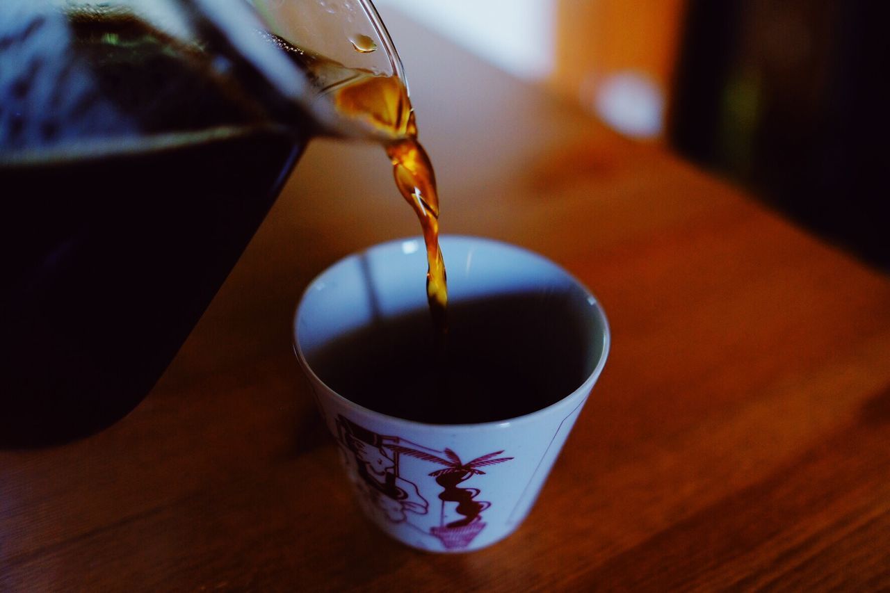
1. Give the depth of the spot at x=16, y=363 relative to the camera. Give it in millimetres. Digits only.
257
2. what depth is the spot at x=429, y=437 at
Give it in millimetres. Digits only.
251
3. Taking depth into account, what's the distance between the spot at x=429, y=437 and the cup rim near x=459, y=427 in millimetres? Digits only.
8
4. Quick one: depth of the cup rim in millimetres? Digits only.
250
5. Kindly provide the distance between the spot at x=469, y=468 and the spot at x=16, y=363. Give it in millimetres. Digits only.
114
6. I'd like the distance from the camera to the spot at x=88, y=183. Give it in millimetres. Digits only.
242
